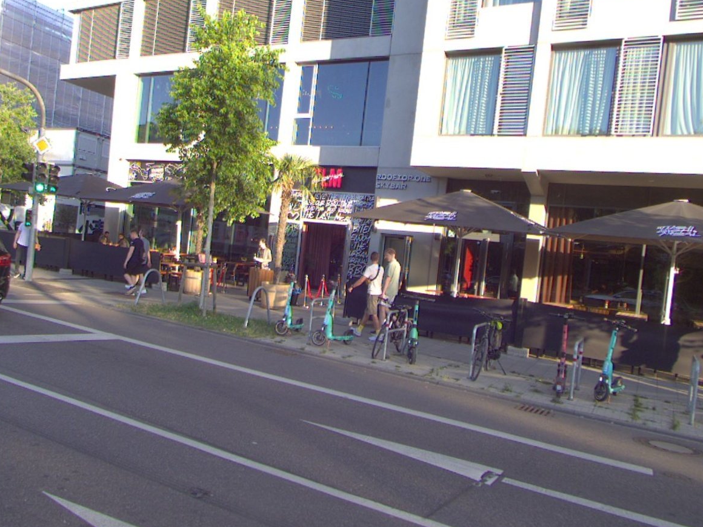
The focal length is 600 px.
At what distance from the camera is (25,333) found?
344 inches

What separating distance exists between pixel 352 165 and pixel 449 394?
13.2 metres

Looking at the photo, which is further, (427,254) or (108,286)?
(427,254)

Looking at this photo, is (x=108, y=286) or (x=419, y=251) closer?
(x=108, y=286)

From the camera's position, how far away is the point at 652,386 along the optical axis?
441 inches

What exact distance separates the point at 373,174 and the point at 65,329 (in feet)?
43.1

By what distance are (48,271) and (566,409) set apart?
17689mm

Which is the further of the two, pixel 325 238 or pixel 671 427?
pixel 325 238

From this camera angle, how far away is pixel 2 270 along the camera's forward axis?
9386 millimetres

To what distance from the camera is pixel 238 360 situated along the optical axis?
30.0 feet

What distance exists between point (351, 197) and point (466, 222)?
770 centimetres

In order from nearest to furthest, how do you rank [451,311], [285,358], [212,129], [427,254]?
[285,358] → [212,129] → [451,311] → [427,254]

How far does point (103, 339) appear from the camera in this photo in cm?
922

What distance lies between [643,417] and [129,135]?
23.5 meters

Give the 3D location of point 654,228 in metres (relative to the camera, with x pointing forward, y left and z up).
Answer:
(12.63, -6.10, 0.68)

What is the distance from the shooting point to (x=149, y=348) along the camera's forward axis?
903 cm

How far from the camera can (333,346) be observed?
11773 mm

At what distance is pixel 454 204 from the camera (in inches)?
602

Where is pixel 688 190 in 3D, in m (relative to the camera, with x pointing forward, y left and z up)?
(16.87, -9.03, 1.90)

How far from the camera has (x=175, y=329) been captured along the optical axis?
1159cm

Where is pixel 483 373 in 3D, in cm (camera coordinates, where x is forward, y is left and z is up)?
(1051, -225, -183)

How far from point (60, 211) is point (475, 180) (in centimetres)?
2680

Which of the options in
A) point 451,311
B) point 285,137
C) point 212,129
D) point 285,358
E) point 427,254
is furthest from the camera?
point 285,137
